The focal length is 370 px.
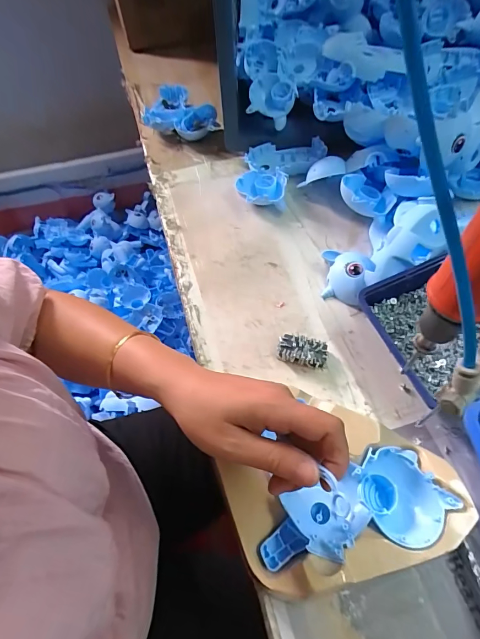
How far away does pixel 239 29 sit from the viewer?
24.87 inches

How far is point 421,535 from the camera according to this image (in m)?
0.287

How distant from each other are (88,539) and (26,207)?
1278mm

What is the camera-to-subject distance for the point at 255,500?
31.9 cm

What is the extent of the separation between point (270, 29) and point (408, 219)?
0.526 metres

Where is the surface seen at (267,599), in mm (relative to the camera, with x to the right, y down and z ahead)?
(22, 230, 307)

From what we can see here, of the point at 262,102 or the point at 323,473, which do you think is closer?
the point at 323,473

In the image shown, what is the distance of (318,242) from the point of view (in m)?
0.518

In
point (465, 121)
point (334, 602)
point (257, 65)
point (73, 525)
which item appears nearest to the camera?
point (73, 525)

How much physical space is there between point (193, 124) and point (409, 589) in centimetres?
68.1

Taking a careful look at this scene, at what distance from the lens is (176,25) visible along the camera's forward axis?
2.354ft

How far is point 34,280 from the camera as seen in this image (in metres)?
0.360

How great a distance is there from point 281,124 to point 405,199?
9.40 inches

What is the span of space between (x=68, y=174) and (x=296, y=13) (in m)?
0.811

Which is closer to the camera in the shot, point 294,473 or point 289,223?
point 294,473

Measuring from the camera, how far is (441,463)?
12.88 inches

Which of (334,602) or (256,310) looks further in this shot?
(256,310)

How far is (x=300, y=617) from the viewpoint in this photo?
29.8 cm

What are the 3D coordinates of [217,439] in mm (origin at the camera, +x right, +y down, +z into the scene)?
(-14, 78, 243)

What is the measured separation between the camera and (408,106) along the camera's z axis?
55.1 centimetres

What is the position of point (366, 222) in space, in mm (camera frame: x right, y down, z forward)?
(176, -135, 520)

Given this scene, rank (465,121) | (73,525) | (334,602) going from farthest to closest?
(465,121) > (334,602) > (73,525)

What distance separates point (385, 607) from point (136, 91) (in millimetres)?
877
